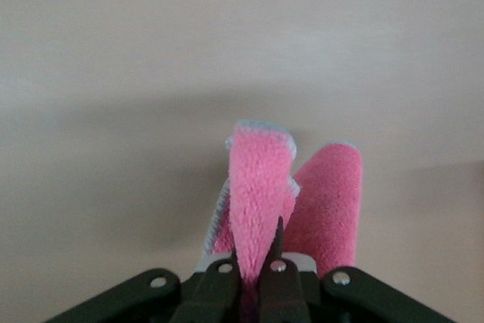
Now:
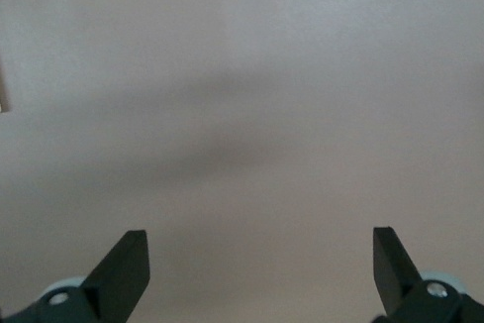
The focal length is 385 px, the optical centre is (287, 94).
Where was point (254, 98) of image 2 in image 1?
[113, 195]
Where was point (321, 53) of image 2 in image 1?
[203, 143]
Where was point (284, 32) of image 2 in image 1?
[158, 114]
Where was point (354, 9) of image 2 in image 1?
[249, 92]
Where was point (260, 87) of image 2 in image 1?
[122, 182]
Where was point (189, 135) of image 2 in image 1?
[21, 238]
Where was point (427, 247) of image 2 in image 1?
out of view
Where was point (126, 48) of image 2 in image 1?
out of view
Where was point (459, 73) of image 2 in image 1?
[377, 180]
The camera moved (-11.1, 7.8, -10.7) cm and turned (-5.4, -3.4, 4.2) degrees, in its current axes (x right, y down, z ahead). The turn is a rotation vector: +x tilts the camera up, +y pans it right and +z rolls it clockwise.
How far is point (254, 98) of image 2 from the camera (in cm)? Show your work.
In image 1: (113, 195)
Lens distortion: small
With the camera's turn undone = (113, 195) rotated by (5.4, 3.4, -4.2) degrees = (149, 166)
Parallax in x = 149 − 254 = -105 px
Pixels from centre = 149 − 287 = -138 px
Depth = (focal length × move right − pixels from centre × move ahead) / parallax = (385 × (-11.1) − (-138) × (-10.7)) / (-105) = (-4273.5 − 1476.6) / (-105) = -5750.1 / (-105) = 54.8 cm
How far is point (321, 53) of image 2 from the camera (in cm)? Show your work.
In image 1: (203, 143)
Lens distortion: small
With the camera's turn undone = (203, 143) rotated by (5.4, 3.4, -4.2) degrees = (230, 111)
Parallax in x = 230 − 321 = -91 px
Pixels from centre = 230 − 287 = -57 px
Depth = (focal length × move right − pixels from centre × move ahead) / parallax = (385 × (-11.1) − (-57) × (-10.7)) / (-91) = (-4273.5 − 609.9) / (-91) = -4883.4 / (-91) = 53.7 cm
